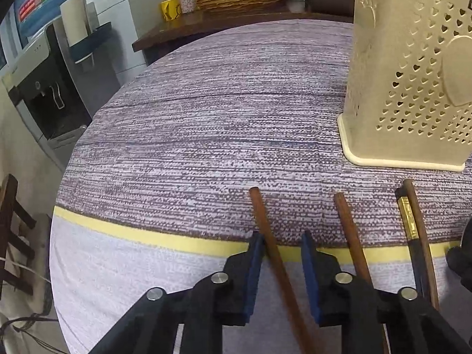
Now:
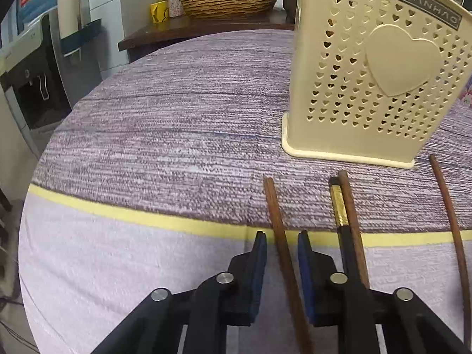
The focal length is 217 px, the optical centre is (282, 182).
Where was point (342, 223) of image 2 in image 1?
[413, 236]
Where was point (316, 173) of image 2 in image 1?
[382, 183]
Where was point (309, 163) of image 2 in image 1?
[373, 173]
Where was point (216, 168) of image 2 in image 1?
[279, 183]
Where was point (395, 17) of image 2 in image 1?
[469, 28]
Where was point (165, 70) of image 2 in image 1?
[192, 69]
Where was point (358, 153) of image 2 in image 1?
[418, 159]
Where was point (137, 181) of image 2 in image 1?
[188, 202]
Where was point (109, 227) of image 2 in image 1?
[162, 257]
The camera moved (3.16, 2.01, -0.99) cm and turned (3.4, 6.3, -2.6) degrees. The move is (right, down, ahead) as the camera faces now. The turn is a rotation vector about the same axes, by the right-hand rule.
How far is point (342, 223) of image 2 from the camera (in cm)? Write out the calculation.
Same point in image 1: (413, 236)
Lens distortion: too large to triangulate
Estimated depth ≈ 13.9 cm
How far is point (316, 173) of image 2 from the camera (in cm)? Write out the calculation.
Same point in image 1: (382, 183)
Lens distortion: too large to triangulate
Estimated depth ≈ 17.0 cm
